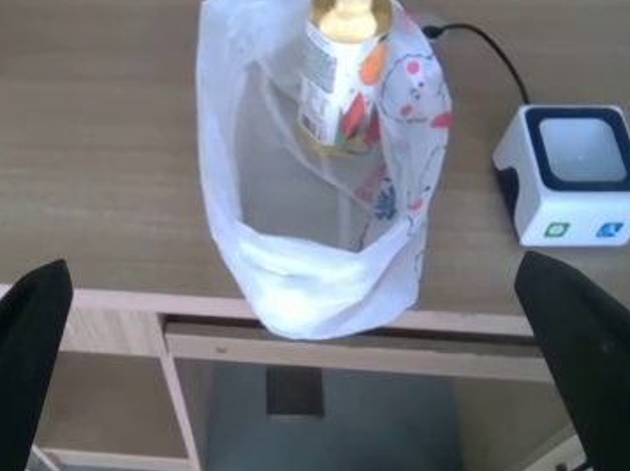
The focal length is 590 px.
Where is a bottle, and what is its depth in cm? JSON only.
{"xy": [349, 9], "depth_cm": 45.2}
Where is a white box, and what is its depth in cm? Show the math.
Pixel: (572, 181)
Edges: (572, 106), (572, 245)
Apparent size = 245 - 106 = 139 px
Real size ≈ 12.0 cm
Distance from the camera = focal length · real size / apparent size = 590 · 12.0 / 139 = 50.9 cm
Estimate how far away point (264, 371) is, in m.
1.217
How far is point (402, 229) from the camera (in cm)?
40.0
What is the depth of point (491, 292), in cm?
48.0
